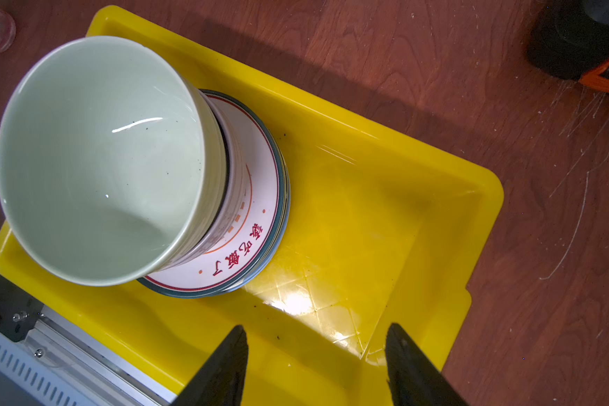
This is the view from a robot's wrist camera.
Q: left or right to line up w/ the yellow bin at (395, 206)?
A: right
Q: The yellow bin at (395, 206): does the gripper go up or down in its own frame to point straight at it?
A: down
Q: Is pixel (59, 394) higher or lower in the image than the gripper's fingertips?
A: lower
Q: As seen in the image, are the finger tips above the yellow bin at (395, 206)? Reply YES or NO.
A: NO
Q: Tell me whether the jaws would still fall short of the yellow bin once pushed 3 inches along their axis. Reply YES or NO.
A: YES
